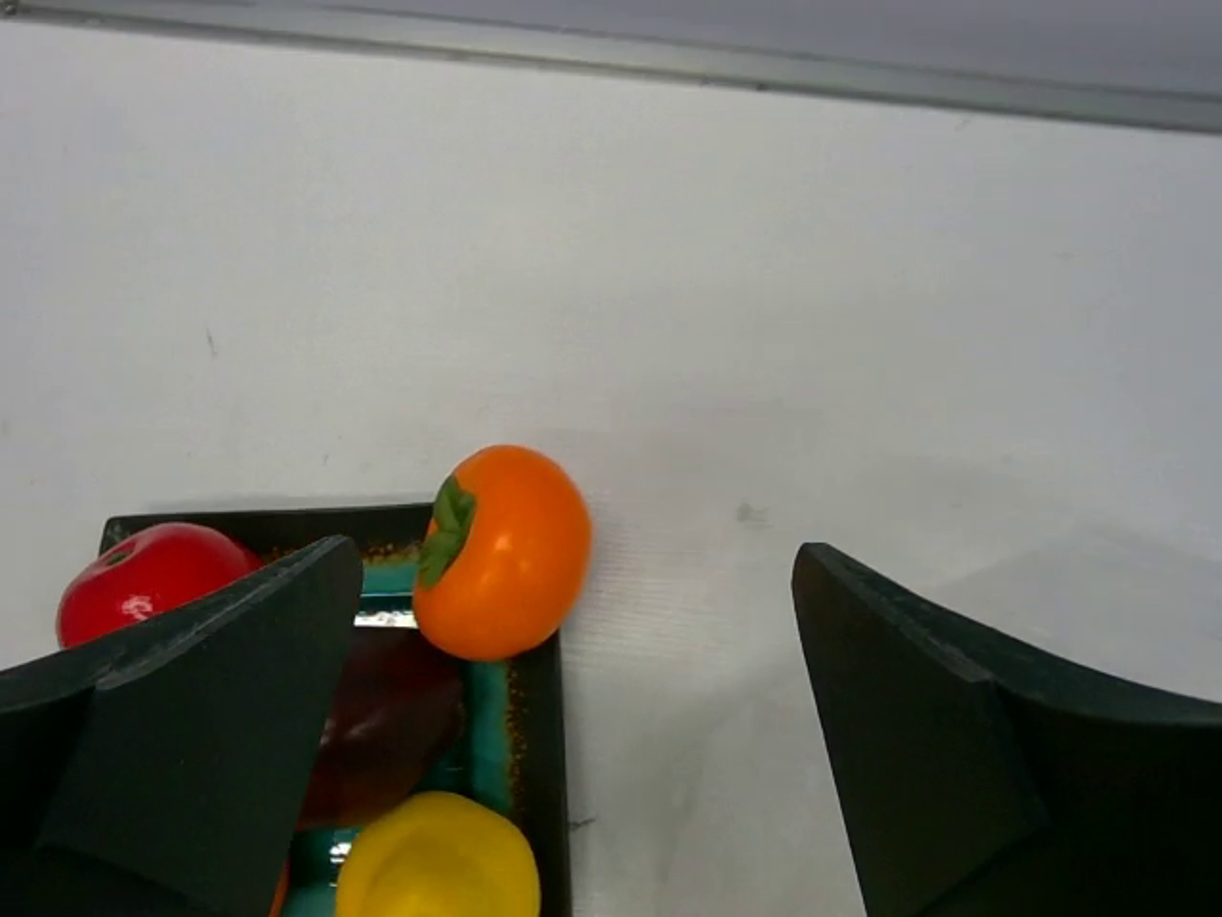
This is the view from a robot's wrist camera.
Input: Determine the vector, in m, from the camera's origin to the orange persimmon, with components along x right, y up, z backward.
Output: [-0.037, -0.030, -0.281]
